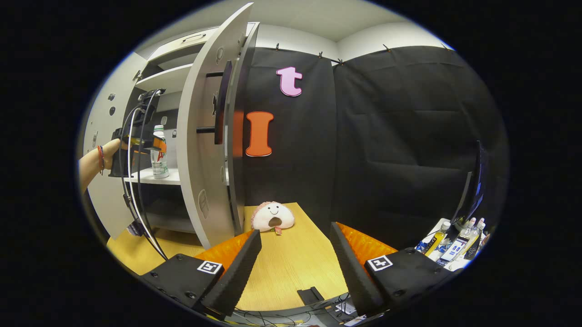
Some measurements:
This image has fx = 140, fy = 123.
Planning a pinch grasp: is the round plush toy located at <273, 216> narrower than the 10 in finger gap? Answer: yes
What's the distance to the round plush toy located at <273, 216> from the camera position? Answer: roughly 0.550 m
